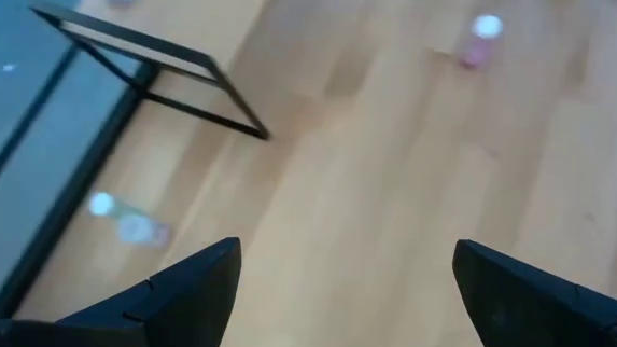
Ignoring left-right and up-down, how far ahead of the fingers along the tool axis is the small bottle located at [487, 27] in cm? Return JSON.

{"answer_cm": 34.2}

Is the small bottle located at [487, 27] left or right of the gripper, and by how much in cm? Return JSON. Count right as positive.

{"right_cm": 18.4}

